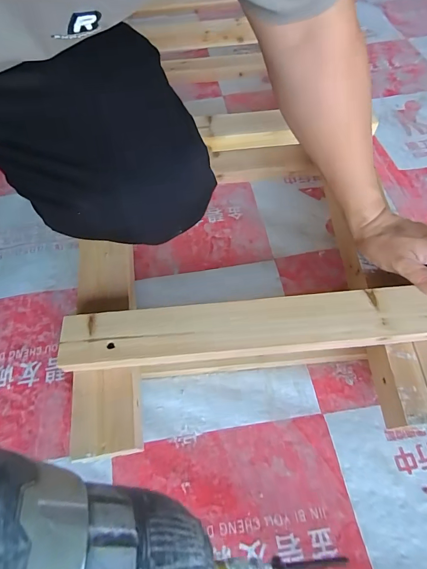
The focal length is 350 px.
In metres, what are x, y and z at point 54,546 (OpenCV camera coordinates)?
(-0.037, 0.058, 0.092)

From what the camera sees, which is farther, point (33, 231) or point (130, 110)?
point (33, 231)

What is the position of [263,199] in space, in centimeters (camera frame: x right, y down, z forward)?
(8.5, -15.2, 58.4)

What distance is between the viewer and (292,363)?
473 millimetres

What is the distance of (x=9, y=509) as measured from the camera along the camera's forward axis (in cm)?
8.9

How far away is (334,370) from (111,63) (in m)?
0.430

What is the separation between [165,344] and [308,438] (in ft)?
0.662

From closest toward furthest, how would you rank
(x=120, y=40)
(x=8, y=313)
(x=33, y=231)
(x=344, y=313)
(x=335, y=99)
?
(x=120, y=40) → (x=335, y=99) → (x=344, y=313) → (x=8, y=313) → (x=33, y=231)

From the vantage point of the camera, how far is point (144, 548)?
109 mm

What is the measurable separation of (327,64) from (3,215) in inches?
21.76

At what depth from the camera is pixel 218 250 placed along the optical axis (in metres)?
0.543

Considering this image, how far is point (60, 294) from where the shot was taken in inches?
20.37

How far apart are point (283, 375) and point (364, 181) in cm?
25.7

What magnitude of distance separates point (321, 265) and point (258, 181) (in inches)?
7.36

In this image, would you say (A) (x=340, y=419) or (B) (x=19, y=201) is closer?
(A) (x=340, y=419)

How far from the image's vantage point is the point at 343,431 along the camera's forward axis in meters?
0.445

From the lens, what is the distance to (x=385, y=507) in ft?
1.387

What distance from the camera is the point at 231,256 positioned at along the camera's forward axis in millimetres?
540

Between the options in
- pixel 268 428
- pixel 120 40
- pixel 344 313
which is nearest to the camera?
pixel 120 40

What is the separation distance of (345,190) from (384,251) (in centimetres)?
8.0

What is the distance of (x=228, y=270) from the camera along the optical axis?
1.738ft

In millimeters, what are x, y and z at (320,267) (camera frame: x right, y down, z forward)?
(157, -33, 525)

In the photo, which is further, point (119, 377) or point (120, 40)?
point (119, 377)
